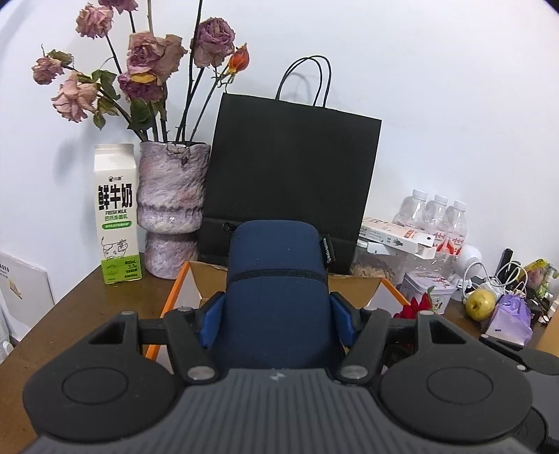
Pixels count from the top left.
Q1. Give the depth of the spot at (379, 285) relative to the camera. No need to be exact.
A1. 0.43 m

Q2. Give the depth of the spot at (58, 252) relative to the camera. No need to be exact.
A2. 0.55 m

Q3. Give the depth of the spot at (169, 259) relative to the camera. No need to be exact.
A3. 0.43 m

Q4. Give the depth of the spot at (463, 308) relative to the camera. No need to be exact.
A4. 0.48 m

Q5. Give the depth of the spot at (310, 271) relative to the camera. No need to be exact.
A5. 0.15 m

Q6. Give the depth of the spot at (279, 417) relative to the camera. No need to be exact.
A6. 0.04 m

